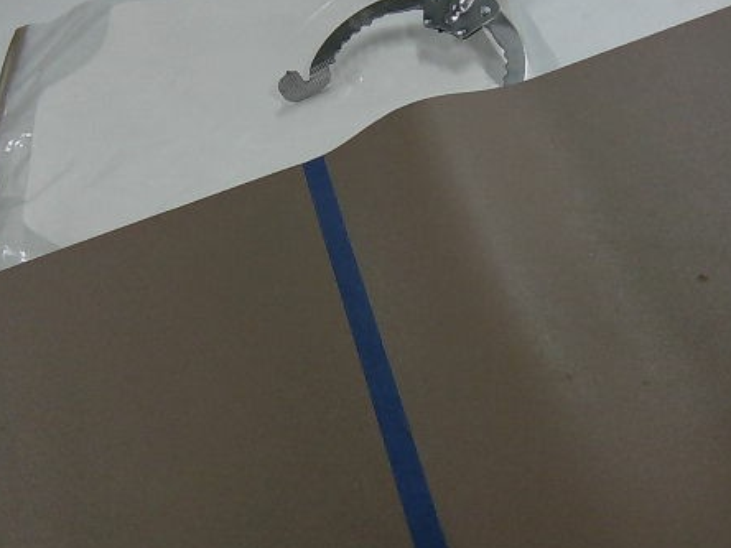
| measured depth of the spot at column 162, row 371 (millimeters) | 303 |
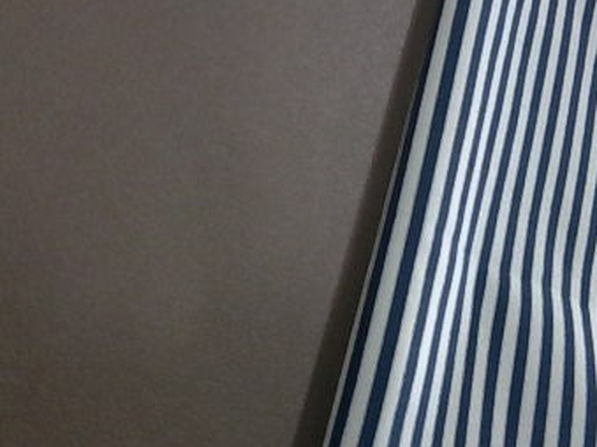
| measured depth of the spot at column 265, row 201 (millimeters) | 168 |
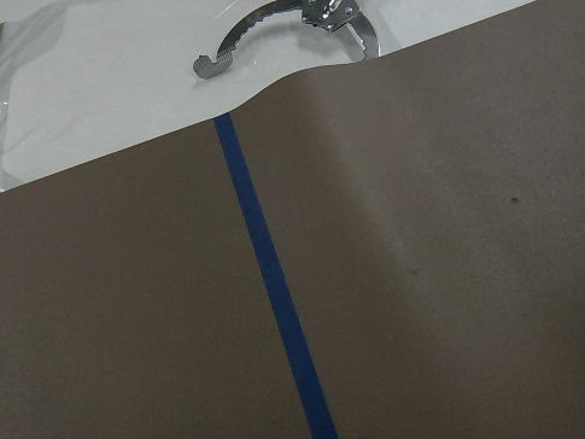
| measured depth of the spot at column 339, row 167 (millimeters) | 294 |
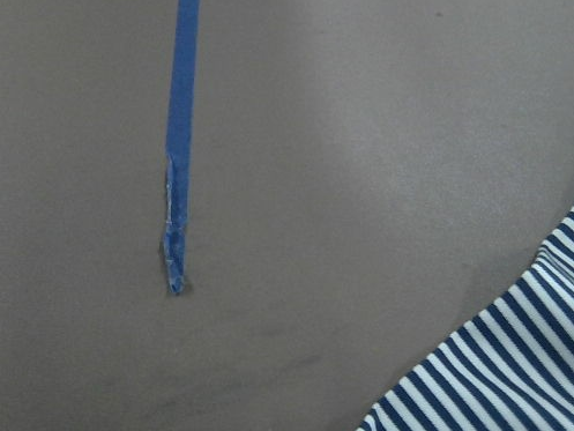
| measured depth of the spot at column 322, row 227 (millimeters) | 200 |
